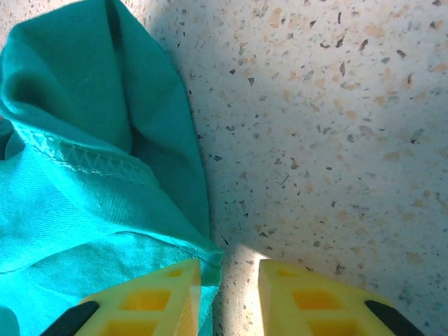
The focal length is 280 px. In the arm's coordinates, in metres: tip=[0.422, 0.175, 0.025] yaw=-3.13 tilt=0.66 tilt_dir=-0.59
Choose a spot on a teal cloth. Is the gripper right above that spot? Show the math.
Teal cloth: pixel (105, 206)
Where the gripper would land: (247, 259)
Offset right in the picture ~ -0.024 m
Offset up in the picture ~ 0.026 m
Picture right, in the arm's axes = (cos(yaw), sin(yaw)) = (cos(-3.13), sin(-3.13)) = (-1.000, -0.012)
Picture up, in the arm's axes = (-sin(yaw), cos(yaw)) = (0.012, -1.000)
Move = offset right * picture right + offset up * picture up = -0.024 * (-1.000, -0.012) + 0.026 * (0.012, -1.000) = (0.024, -0.026) m
New position = tip + move = (0.422, 0.175) + (0.024, -0.026) = (0.446, 0.149) m
Distance to move = sqrt(0.024**2 + (-0.026)**2) = 0.035 m
Lined up (within 0.02 m)? 0.035 >= 0.02, so no
